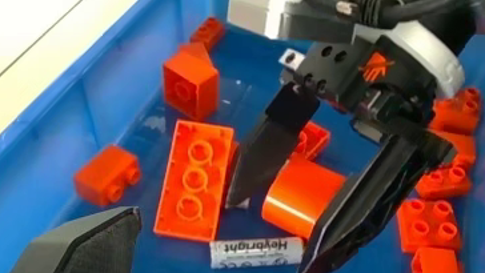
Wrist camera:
Input: quick one: x, y, z of the battery from the camera in m? axes x right, y down, z forward.
Output: (0.003, 0.030, 0.256)
